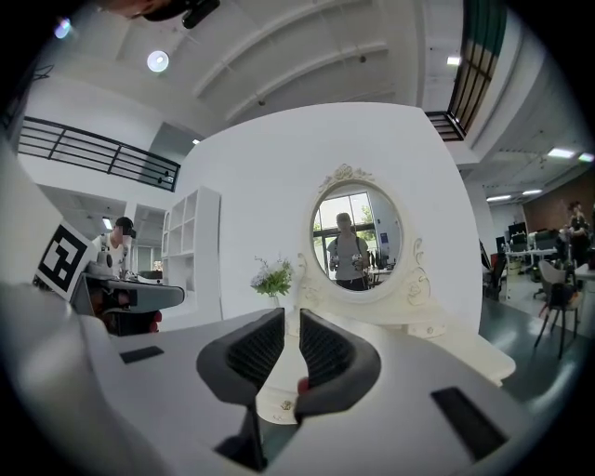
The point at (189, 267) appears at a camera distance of 1.426 m.
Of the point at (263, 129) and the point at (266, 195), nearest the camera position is the point at (266, 195).
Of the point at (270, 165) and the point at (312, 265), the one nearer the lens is the point at (312, 265).
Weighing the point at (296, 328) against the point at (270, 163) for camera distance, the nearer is the point at (296, 328).
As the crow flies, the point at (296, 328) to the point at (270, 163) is 1.066 m.
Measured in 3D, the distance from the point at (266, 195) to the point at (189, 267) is 1.327 m.
